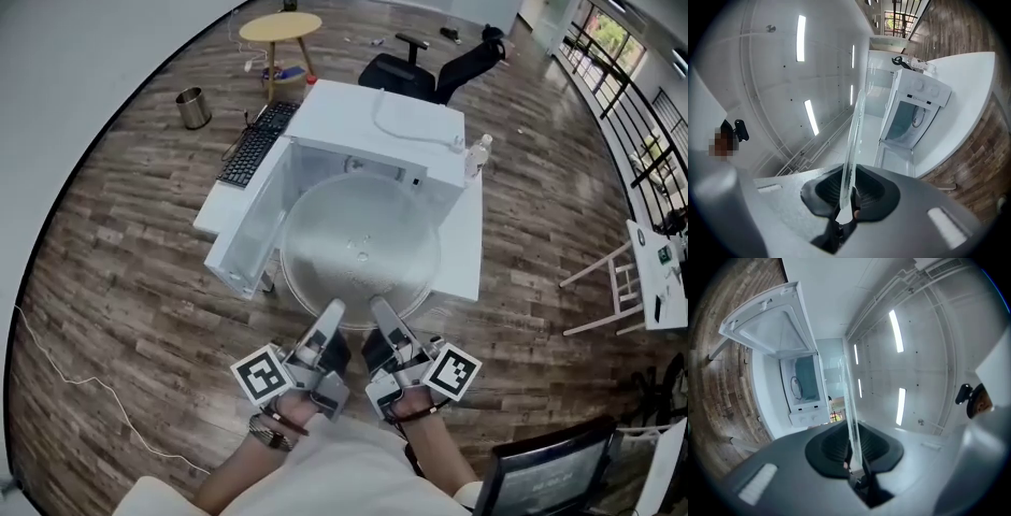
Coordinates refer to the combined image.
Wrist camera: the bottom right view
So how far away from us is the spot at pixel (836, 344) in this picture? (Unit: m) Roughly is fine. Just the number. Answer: 4.78
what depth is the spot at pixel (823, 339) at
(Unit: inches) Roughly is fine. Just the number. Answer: 176
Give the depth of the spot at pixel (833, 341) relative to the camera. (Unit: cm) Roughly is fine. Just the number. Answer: 467
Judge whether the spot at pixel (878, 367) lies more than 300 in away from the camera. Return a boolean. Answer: false
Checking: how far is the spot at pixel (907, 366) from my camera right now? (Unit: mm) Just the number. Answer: 2167
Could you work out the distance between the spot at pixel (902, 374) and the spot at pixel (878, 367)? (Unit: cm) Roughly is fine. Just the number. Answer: 149
